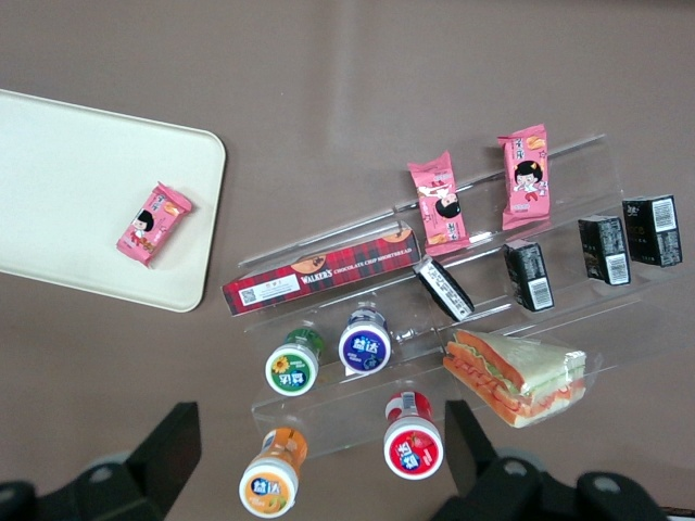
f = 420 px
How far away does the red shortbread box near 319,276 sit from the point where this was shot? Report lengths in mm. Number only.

496

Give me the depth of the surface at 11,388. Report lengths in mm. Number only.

661

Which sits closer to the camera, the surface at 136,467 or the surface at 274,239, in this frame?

surface at 136,467

